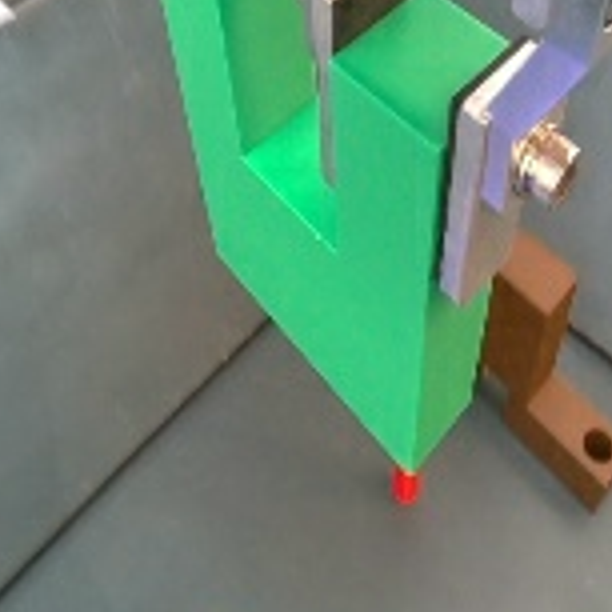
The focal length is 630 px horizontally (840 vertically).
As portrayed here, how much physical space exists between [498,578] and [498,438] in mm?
74

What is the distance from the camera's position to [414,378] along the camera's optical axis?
0.170 meters

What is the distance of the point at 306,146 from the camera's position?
0.646ft

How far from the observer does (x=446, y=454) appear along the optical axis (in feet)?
1.335

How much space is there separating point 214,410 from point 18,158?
169mm

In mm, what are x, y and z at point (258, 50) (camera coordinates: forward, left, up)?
(181, 13, 54)

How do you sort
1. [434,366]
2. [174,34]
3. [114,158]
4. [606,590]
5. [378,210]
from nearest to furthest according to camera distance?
[378,210]
[434,366]
[174,34]
[606,590]
[114,158]

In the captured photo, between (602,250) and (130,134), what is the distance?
1.082 feet

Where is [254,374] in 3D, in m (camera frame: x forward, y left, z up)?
(0.454, 0.036, -0.037)

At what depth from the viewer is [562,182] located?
0.112 meters

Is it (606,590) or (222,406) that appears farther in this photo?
(222,406)

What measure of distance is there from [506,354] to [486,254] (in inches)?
10.01

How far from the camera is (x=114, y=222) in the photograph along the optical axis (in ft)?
1.377

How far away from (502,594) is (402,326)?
0.816 ft

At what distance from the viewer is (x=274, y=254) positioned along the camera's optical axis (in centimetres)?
20.8

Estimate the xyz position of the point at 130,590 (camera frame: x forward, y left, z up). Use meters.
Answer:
(0.384, 0.105, -0.128)

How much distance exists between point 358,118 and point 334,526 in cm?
28.7

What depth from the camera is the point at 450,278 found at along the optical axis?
13.8 centimetres

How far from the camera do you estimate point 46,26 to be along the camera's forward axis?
40.2 cm

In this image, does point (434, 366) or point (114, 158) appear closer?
point (434, 366)

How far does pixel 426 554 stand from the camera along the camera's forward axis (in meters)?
0.375

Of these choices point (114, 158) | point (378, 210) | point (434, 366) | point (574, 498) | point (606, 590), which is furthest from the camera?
point (114, 158)

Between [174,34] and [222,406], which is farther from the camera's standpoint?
[222,406]
